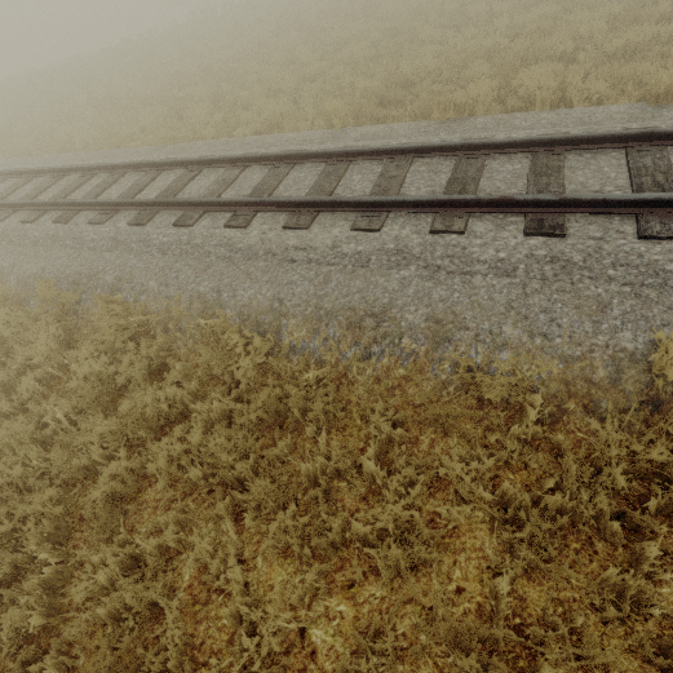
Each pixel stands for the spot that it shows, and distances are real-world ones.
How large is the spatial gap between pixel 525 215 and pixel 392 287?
184 cm

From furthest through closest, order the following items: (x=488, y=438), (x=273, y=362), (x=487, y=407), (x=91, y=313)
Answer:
(x=91, y=313) > (x=273, y=362) > (x=487, y=407) > (x=488, y=438)

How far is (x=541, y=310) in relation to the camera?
4372 mm

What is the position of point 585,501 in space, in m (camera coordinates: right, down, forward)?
(1.84, 1.23, 3.23)

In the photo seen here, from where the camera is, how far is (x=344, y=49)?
1354cm

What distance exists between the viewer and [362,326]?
189 inches

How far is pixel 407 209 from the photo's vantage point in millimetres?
5674

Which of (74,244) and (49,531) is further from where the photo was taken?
(74,244)

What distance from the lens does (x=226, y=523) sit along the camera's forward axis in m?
3.83

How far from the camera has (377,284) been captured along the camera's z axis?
512 centimetres

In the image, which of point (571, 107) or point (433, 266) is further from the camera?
point (571, 107)

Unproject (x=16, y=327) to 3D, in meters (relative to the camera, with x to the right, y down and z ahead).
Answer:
(-5.20, -0.15, 6.37)

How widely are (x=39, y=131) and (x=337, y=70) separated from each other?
35.7 ft

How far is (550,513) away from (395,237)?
11.5 feet

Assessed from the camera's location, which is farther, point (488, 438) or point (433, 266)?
point (433, 266)

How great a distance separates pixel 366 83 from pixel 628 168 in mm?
6798

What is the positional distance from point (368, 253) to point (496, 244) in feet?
5.01

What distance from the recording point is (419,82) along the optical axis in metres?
10.2

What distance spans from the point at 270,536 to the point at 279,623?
2.34 ft

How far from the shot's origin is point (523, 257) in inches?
189

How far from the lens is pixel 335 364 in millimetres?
4894

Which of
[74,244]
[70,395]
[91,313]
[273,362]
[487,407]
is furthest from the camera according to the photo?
[74,244]
